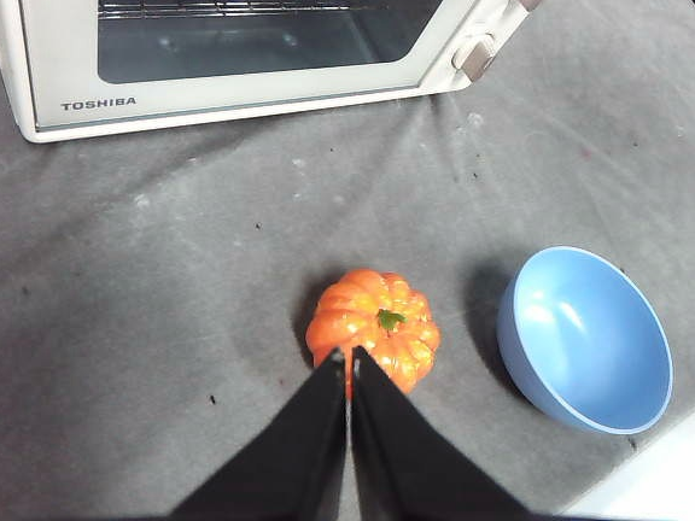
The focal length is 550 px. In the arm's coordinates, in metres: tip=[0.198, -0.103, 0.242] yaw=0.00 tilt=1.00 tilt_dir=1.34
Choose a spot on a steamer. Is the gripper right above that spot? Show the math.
Steamer: pixel (244, 28)
Where the gripper would land: (216, 508)
Offset right in the image ~ -0.028 m (as if seen from straight overhead; perspective puts the point's pixel right of the landing spot)
Offset up in the image ~ 0.343 m
Image right, in the arm's axes = (cos(yaw), sin(yaw)) = (cos(0.00), sin(0.00)) = (1.000, 0.000)
Image up, in the arm's axes = (-sin(yaw), cos(yaw)) = (0.000, 1.000)
Move = offset right * image right + offset up * image up = -0.028 * (1.000, 0.000) + 0.343 * (0.000, 1.000) = (-0.028, 0.343) m
New position = tip + move = (0.198, -0.103) + (-0.028, 0.343) = (0.170, 0.240) m
Length of the move = sqrt((-0.028)**2 + 0.343**2) = 0.344 m
Lined up (within 0.02 m)? 0.344 >= 0.02, so no
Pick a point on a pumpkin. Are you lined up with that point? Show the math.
Pumpkin: pixel (373, 325)
Where the gripper would land: (216, 508)
Offset right in the image ~ 0.075 m
Offset up in the image ~ 0.096 m
Image right, in the arm's axes = (cos(yaw), sin(yaw)) = (cos(0.00), sin(0.00)) = (1.000, 0.000)
Image up, in the arm's axes = (-sin(yaw), cos(yaw)) = (0.000, 1.000)
Move = offset right * image right + offset up * image up = 0.075 * (1.000, 0.000) + 0.096 * (0.000, 1.000) = (0.075, 0.096) m
New position = tip + move = (0.198, -0.103) + (0.075, 0.096) = (0.273, -0.007) m
Length of the move = sqrt(0.075**2 + 0.096**2) = 0.122 m
Lined up (within 0.02 m)? 0.122 >= 0.02, so no
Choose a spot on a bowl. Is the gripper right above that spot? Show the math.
Bowl: pixel (583, 337)
Where the gripper would land: (216, 508)
Offset right in the image ~ 0.276 m
Offset up in the image ~ 0.135 m
Image right, in the arm's axes = (cos(yaw), sin(yaw)) = (cos(0.00), sin(0.00)) = (1.000, 0.000)
Image up, in the arm's axes = (-sin(yaw), cos(yaw)) = (0.000, 1.000)
Move = offset right * image right + offset up * image up = 0.276 * (1.000, 0.000) + 0.135 * (0.000, 1.000) = (0.276, 0.135) m
New position = tip + move = (0.198, -0.103) + (0.276, 0.135) = (0.474, 0.032) m
Length of the move = sqrt(0.276**2 + 0.135**2) = 0.307 m
Lined up (within 0.02 m)? 0.307 >= 0.02, so no
